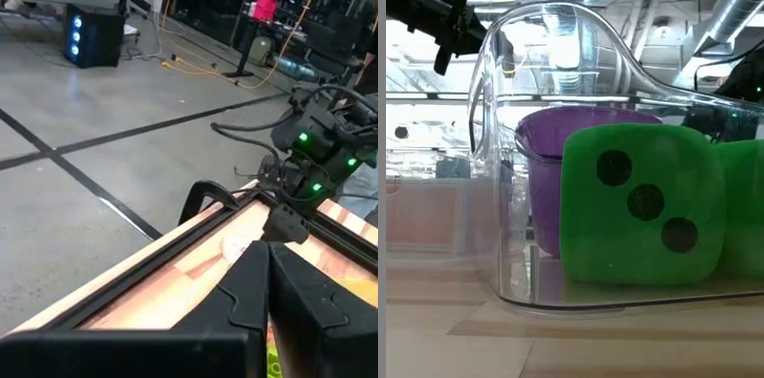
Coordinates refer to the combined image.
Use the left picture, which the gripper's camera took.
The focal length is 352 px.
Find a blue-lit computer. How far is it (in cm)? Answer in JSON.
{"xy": [94, 31], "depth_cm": 325.7}
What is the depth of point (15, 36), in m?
3.40
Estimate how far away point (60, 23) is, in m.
3.70
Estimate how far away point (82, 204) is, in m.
1.84
